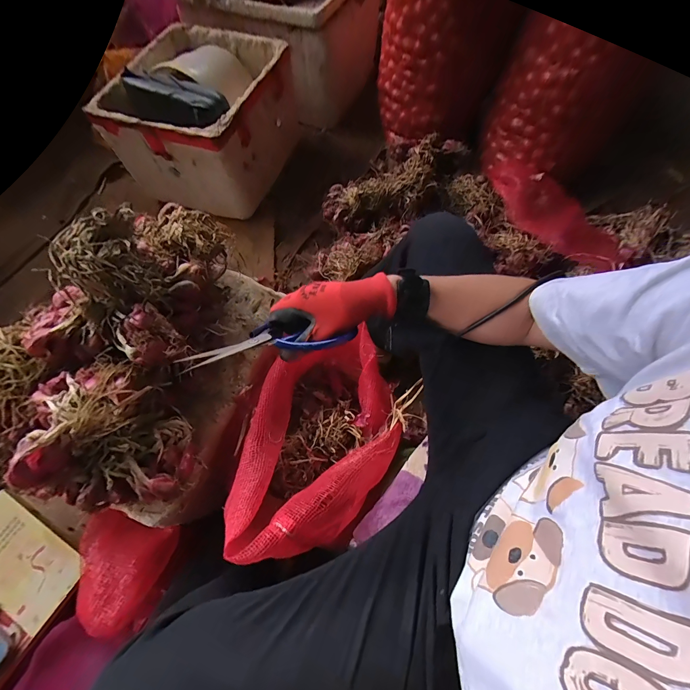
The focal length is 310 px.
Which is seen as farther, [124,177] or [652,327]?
[124,177]

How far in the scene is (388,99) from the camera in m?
1.154

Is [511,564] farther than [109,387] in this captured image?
No

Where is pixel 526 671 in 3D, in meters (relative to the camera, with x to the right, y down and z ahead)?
(0.099, 0.179, 0.171)

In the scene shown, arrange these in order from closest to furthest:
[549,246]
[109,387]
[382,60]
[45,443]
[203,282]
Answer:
[45,443] → [109,387] → [203,282] → [549,246] → [382,60]

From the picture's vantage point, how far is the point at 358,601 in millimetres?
338

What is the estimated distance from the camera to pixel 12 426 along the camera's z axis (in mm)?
424

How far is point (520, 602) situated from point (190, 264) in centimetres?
56.0

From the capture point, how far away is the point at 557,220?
0.943 m

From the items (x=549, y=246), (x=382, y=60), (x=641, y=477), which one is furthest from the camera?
(x=382, y=60)

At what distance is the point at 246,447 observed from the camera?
475 mm

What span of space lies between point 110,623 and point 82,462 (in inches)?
11.27

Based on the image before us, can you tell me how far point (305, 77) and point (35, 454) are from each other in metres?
1.383

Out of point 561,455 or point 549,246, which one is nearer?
point 561,455

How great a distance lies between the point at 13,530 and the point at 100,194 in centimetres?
110.7

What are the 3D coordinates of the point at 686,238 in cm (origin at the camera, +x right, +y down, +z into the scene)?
(101.3, -31.5, 93.0)

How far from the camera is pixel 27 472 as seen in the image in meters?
0.347

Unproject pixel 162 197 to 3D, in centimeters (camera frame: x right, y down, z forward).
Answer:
(-64.2, -52.0, 110.2)

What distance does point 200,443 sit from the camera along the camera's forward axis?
0.523 meters

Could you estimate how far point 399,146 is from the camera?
3.500ft

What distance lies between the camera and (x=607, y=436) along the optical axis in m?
0.213

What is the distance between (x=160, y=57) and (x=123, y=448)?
1.202 meters

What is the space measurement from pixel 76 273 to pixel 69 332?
0.333 feet
